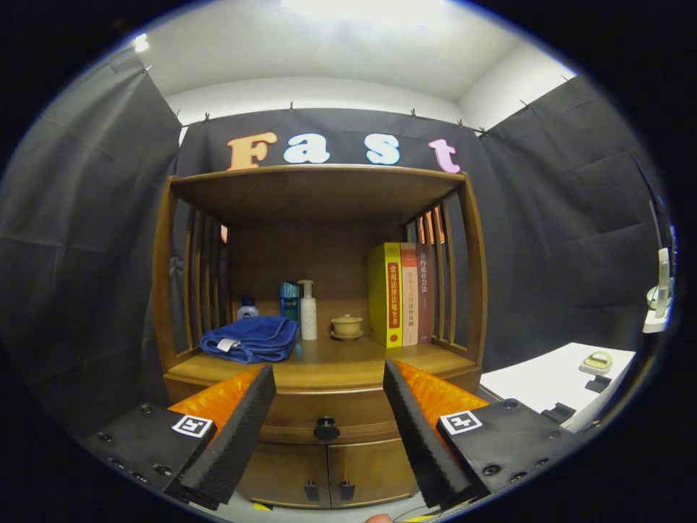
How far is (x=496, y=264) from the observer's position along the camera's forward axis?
1.068 meters

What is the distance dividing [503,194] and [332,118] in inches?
46.76

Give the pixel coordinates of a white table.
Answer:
(549, 380)

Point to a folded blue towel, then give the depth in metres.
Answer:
(251, 338), 0.428 metres

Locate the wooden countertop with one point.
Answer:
(338, 359)

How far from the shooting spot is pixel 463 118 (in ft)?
4.609

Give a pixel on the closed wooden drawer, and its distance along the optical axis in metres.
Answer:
(308,410), 0.298 metres

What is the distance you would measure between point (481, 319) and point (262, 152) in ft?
4.521

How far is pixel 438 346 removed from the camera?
501mm

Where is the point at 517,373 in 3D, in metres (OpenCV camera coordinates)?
(0.503, 0.358, 0.484)

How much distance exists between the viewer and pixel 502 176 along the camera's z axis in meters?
1.201

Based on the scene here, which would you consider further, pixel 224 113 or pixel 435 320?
pixel 224 113

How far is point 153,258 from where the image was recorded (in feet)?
1.029

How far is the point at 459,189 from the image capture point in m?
0.440

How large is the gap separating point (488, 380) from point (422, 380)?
0.600 meters

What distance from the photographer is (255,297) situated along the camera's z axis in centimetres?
67.0

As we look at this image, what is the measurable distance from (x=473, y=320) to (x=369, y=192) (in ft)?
1.188

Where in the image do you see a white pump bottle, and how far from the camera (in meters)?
(308, 311), 0.636 meters

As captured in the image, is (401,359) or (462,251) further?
(462,251)

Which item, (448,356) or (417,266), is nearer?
(448,356)

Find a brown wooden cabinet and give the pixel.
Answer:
(324, 457)

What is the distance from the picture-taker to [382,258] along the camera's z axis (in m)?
0.570

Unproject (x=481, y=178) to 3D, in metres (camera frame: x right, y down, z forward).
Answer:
(0.798, -0.572, 1.183)
